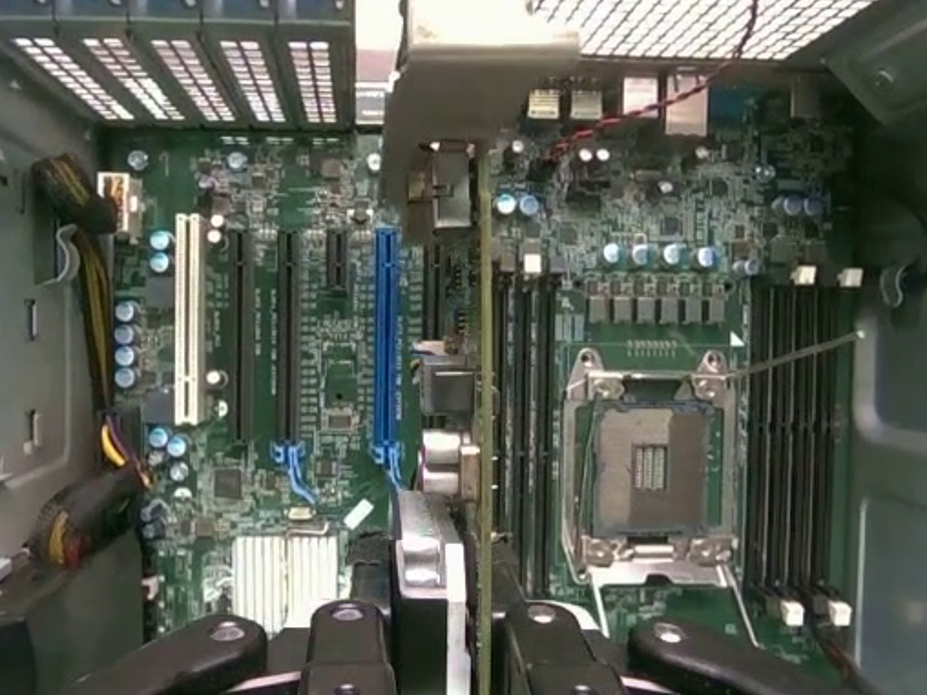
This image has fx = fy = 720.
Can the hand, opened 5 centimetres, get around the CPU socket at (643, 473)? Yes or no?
no
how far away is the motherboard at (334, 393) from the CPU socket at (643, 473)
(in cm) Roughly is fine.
~14 centimetres
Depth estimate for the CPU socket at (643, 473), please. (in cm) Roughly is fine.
~31 centimetres
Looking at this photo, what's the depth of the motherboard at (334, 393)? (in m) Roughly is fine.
~0.31 metres
